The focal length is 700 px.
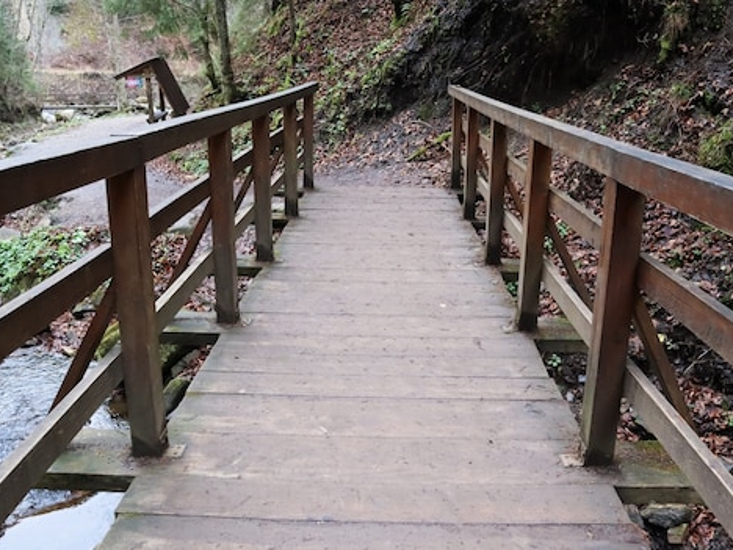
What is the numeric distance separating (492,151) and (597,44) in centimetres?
561

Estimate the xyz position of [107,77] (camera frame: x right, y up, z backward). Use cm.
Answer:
(-1425, 1086, -3865)

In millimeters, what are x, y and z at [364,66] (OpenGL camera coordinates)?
(-39, 3718, -12412)

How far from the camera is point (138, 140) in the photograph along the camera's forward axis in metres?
2.35

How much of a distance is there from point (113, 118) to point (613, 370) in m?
30.5

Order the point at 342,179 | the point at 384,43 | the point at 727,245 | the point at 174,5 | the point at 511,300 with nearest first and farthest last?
1. the point at 511,300
2. the point at 727,245
3. the point at 342,179
4. the point at 384,43
5. the point at 174,5

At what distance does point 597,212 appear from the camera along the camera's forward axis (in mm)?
6687

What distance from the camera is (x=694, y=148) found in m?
6.28

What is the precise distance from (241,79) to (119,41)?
26514mm

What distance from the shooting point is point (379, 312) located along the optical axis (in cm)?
425

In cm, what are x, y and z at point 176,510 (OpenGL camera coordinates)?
(-63, -78, -232)

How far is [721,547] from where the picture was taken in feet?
12.6

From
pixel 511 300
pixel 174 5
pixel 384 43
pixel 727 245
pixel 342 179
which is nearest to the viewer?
pixel 511 300

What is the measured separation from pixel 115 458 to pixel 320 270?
2.70 metres

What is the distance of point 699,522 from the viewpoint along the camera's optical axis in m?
4.03

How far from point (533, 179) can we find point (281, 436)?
1759mm

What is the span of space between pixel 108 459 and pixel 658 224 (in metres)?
4.90

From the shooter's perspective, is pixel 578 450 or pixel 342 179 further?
pixel 342 179

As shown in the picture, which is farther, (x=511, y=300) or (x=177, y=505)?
(x=511, y=300)

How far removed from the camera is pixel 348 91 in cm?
1201

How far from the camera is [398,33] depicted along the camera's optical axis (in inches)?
490

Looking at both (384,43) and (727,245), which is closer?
(727,245)

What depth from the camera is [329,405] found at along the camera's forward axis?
306 cm
